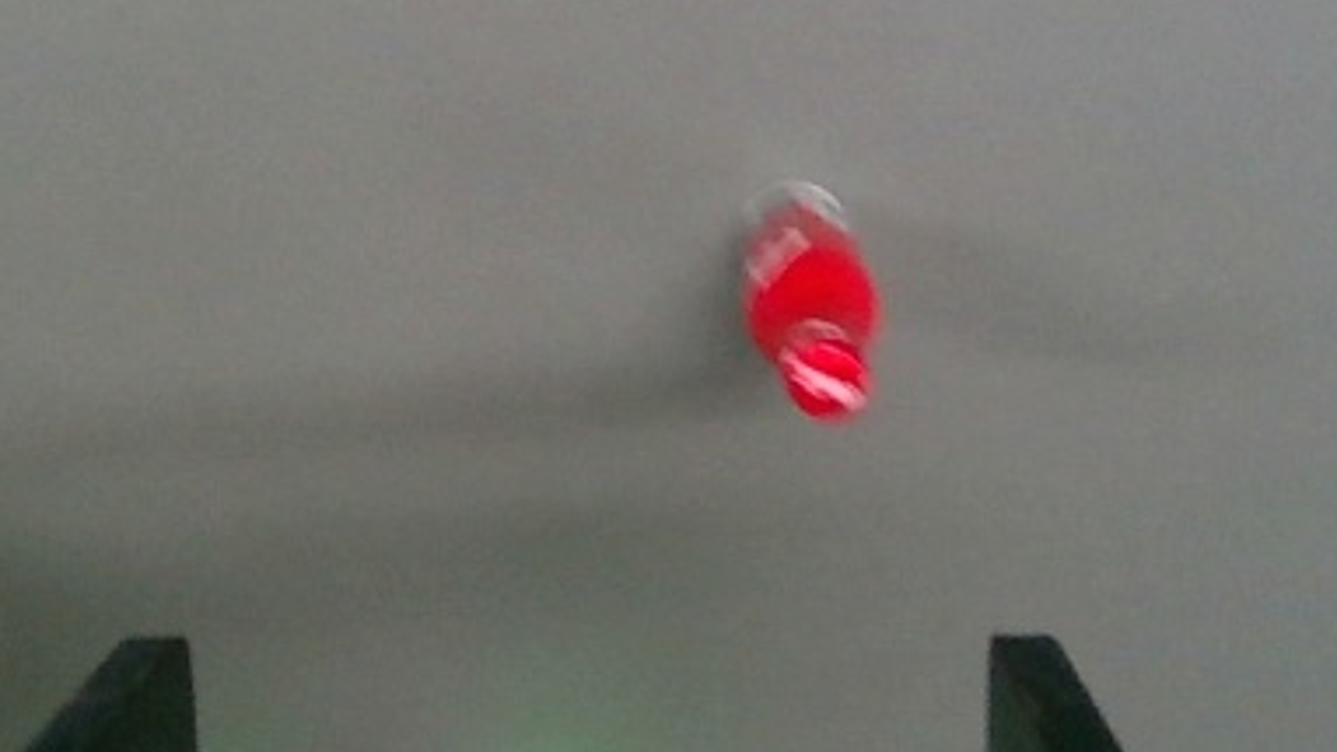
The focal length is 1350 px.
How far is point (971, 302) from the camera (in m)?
0.635
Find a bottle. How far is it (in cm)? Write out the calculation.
Pixel: (810, 295)
Endpoints: (743, 300), (876, 300)
Apparent span = 876 - 743 = 133 px
True span ≈ 5.0 cm
Depth = focal length * true span / apparent span = 1350 * 5.0 / 133 = 50.8 cm
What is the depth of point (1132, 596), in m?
0.666
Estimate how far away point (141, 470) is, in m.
0.664
